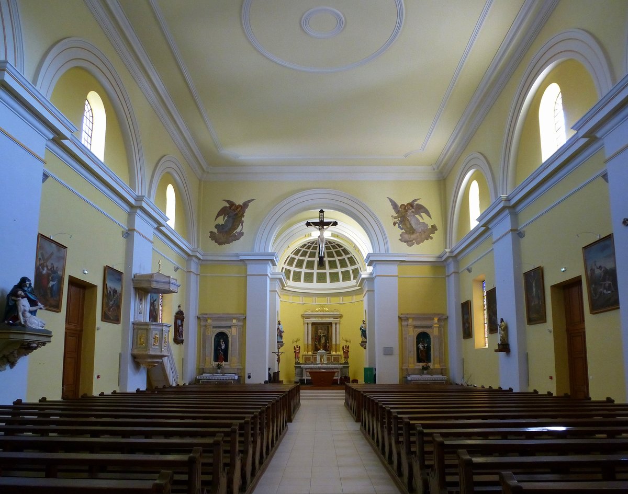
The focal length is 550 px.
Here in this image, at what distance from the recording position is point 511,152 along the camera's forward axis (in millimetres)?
12141

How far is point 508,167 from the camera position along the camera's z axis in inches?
486

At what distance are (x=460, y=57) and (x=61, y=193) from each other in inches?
342

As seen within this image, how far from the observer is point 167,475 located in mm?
2645

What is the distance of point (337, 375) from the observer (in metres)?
27.3

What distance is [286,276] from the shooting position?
94.5 ft

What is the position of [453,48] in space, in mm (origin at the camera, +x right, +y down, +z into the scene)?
(3008, -4278, 11773)

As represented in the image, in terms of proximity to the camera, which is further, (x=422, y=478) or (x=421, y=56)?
(x=421, y=56)

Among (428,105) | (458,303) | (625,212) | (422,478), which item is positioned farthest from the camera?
(458,303)

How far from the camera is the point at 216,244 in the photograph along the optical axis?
18.5m

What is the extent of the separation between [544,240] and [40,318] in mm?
9121

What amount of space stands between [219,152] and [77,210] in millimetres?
8261

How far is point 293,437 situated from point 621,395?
5227 mm

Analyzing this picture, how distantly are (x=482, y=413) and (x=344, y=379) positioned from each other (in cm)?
2205

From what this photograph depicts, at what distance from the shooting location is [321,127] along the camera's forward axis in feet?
51.9

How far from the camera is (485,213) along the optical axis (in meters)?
13.3

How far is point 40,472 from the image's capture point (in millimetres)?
4484

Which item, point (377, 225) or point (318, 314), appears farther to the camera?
point (318, 314)

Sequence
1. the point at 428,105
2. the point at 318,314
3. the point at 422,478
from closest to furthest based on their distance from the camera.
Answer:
the point at 422,478
the point at 428,105
the point at 318,314

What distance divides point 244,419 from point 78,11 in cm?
760

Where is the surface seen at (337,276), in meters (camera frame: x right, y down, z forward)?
(1.26, 1.59, 29.59)

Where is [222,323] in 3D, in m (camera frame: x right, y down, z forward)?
(-3.04, 2.54, 18.17)

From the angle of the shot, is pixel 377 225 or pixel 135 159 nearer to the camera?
pixel 135 159
